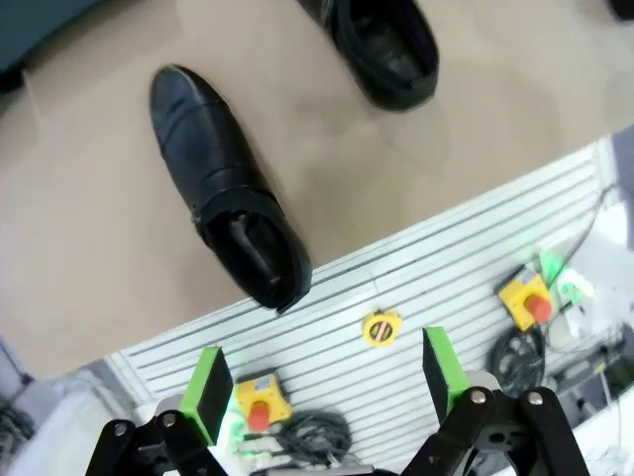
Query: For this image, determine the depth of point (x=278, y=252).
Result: 0.336 m
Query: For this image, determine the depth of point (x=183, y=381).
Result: 0.609 m
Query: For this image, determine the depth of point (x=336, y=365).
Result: 0.612 m
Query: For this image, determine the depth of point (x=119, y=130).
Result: 0.351 m
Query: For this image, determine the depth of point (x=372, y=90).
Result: 0.318 m
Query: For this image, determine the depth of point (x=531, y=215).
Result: 0.547 m
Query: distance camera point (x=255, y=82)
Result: 0.348 m
